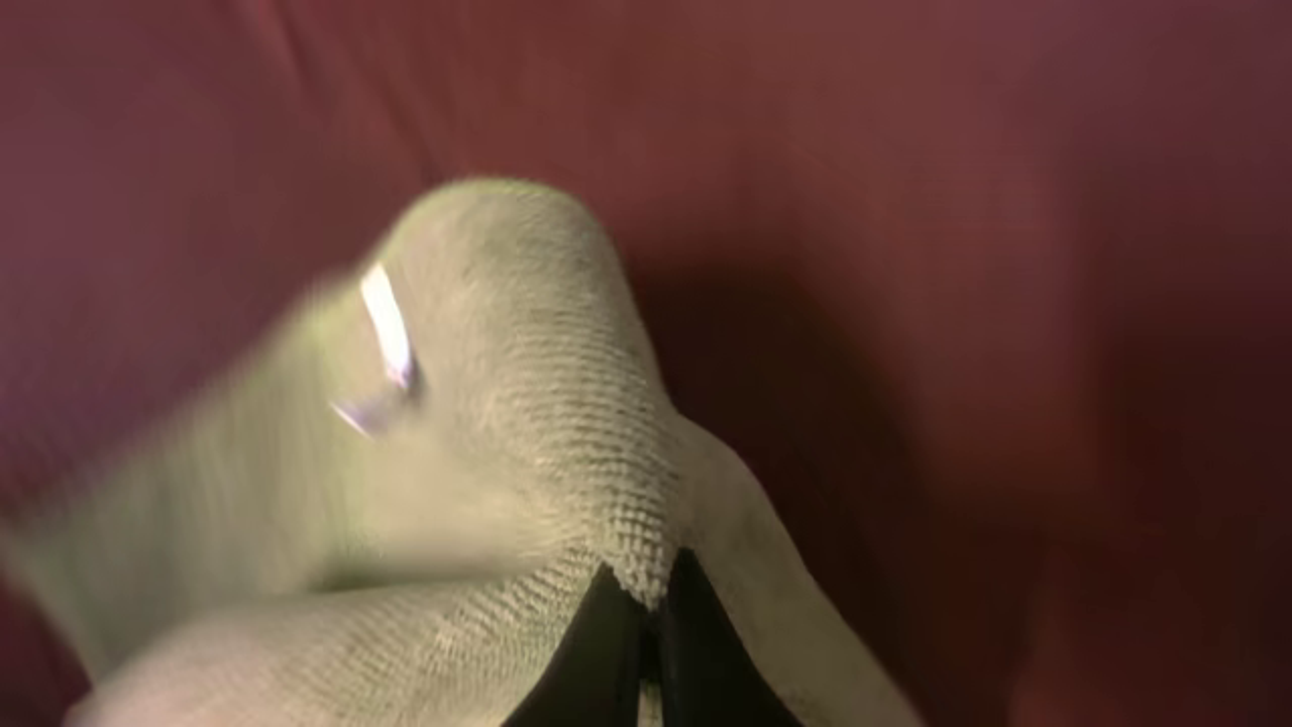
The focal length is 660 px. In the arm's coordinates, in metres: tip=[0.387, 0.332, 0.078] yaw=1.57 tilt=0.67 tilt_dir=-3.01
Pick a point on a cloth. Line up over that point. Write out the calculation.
Cloth: pixel (935, 198)
Going straight down, the gripper lands at: (672, 563)
Gap right in the image: about 0.078 m
Gap up in the image: about 0.105 m
Image right, in the arm's axes = (cos(yaw), sin(yaw)) = (cos(1.57), sin(1.57)) = (0.001, 1.000)
Image up, in the arm's axes = (-sin(yaw), cos(yaw)) = (-1.000, 0.001)
Move = gap right * image right + gap up * image up = 0.078 * (0.001, 1.000) + 0.105 * (-1.000, 0.001) = (-0.105, 0.078) m
Goal = tip + move = (0.387, 0.332) + (-0.105, 0.078) = (0.282, 0.410) m
Length of the move = sqrt((-0.105)^2 + 0.078^2) = 0.131 m
Lined up to begin with (within 0.02 m)? 0.131 >= 0.02, so no
